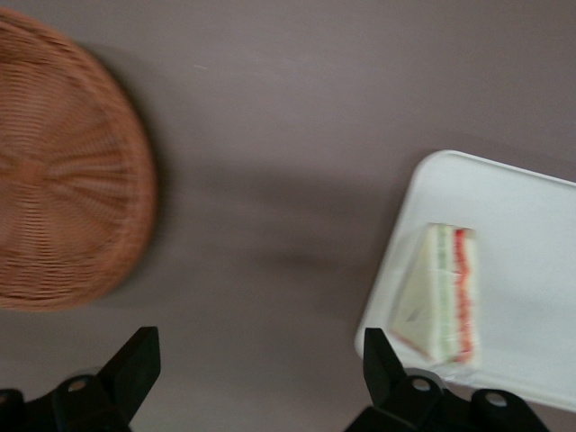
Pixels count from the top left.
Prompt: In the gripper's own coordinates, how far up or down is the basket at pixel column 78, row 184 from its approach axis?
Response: 2.2in up

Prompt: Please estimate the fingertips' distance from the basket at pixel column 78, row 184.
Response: about 12.4in

